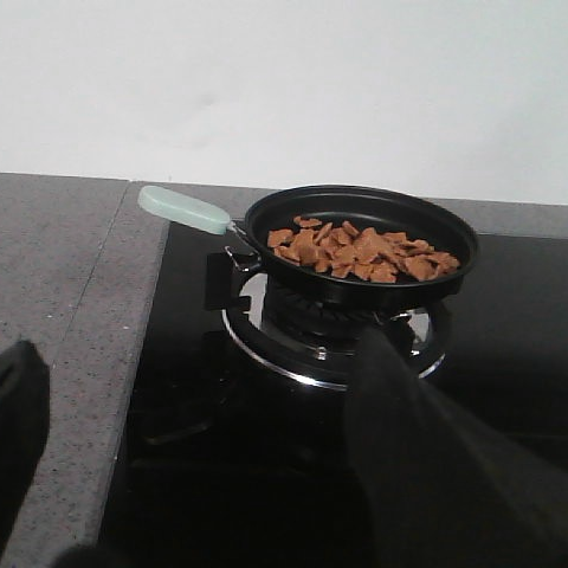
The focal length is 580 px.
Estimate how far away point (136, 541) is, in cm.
29.9
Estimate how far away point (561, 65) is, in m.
0.63
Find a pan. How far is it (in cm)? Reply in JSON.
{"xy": [382, 210], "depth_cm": 49.1}
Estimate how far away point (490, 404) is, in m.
0.40
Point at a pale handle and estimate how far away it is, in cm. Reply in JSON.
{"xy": [161, 201], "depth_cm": 38.1}
